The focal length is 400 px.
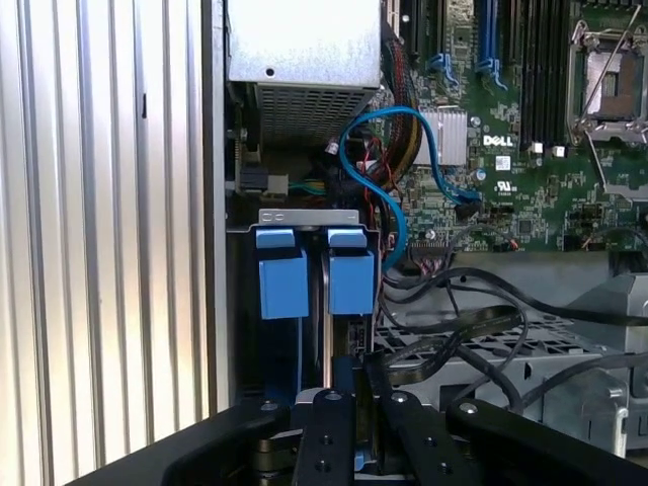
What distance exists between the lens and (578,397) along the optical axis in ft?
0.766

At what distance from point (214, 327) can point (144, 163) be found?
0.197 metres

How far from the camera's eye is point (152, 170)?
30.7cm

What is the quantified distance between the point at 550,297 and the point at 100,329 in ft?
1.256

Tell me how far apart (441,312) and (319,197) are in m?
0.163

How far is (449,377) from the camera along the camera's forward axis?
25.3cm

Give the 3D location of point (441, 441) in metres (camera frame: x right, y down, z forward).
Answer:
(0.026, 0.042, 0.086)

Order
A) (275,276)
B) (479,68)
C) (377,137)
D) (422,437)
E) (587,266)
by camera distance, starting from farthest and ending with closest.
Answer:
1. (587,266)
2. (479,68)
3. (377,137)
4. (275,276)
5. (422,437)

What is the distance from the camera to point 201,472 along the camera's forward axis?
8.8 centimetres

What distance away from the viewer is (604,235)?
0.352 m

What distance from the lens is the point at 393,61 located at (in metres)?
0.242

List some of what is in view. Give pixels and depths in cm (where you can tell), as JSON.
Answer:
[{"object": "blue cable", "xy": [399, 110]}, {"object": "grey drive cage", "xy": [305, 215], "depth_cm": 17.6}]

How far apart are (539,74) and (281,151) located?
22.2 cm

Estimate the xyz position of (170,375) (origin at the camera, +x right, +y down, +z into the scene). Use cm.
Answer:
(-12.1, 10.0, 31.6)

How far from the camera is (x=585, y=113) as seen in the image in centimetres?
33.8

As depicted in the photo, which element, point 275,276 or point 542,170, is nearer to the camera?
point 275,276

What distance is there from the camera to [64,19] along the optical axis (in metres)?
0.289

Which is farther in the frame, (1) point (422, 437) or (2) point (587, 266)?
(2) point (587, 266)
